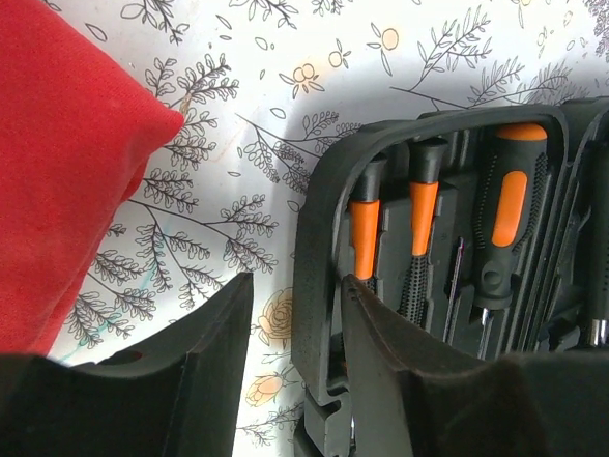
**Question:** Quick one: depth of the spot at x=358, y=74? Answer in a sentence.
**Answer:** Looking through the camera, the spot at x=358, y=74 is about 158 millimeters away.

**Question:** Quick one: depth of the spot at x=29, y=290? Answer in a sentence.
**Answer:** Looking through the camera, the spot at x=29, y=290 is about 95 millimeters away.

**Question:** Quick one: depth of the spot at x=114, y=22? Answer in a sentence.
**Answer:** Looking through the camera, the spot at x=114, y=22 is about 111 millimeters away.

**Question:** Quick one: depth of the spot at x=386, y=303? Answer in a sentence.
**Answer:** Looking through the camera, the spot at x=386, y=303 is about 171 millimeters away.

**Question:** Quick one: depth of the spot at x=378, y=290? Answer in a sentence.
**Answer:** Looking through the camera, the spot at x=378, y=290 is about 166 millimeters away.

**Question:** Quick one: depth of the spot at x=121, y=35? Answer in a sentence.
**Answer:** Looking through the camera, the spot at x=121, y=35 is about 113 millimeters away.

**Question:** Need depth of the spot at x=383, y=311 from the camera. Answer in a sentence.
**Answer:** The range from the camera to the spot at x=383, y=311 is 105 millimeters.

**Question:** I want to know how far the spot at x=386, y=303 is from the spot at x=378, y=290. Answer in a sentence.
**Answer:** Between the spot at x=386, y=303 and the spot at x=378, y=290, the distance is 9 millimeters.

